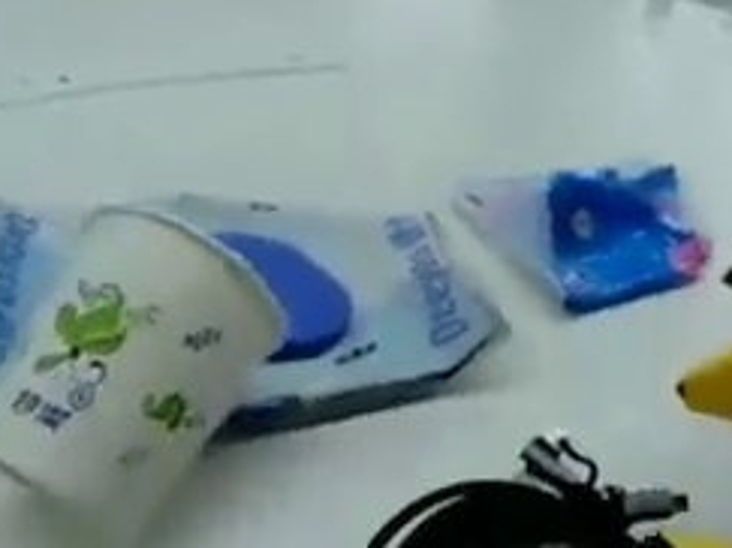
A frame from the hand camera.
Question: If a pointer landed on the paper cup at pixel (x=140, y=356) when it was meant for the blue tissue pack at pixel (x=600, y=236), which direction would correct it, left or right?
Answer: Right.

Question: A caption banner slides in from one edge of the photo. From which edge, top or bottom, must it come to cover the blue tissue pack before the paper cup?
Answer: Top.

Question: With x counting up from the image's left edge, would assigning the blue tissue pack's x to the paper cup by mistake give an x that is too large or too small?
Answer: Too large.

Question: With two side-by-side cameras at this spot, which would have the smaller pixel offset between views: the paper cup or the blue tissue pack?
Answer: The blue tissue pack.

Question: If a printer prints this photo starting from its bottom edge, which of the paper cup or the blue tissue pack gets printed first?
Answer: The paper cup.

